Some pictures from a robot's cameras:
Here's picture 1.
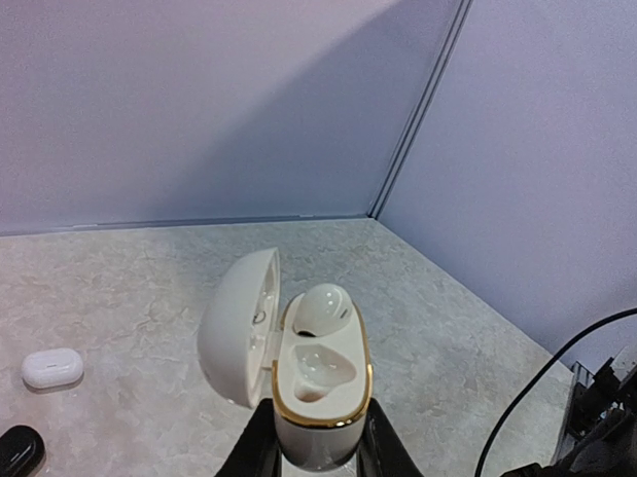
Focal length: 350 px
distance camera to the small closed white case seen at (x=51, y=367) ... 25.4 cm
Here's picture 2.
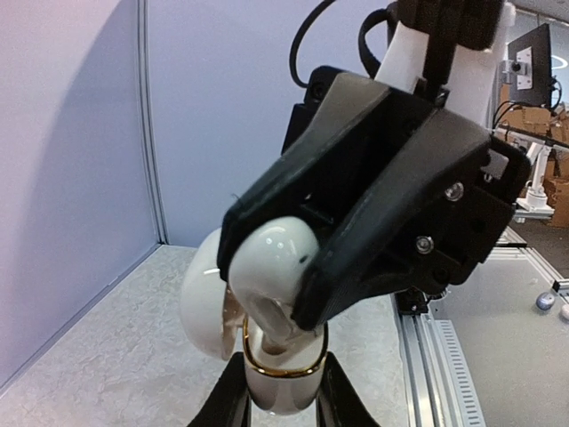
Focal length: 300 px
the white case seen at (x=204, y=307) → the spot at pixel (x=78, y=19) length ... 83.1 cm
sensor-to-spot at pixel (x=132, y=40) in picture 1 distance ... 40.2 cm
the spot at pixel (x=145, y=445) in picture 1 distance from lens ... 25.6 cm
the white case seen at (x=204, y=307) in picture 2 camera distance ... 7.1 cm
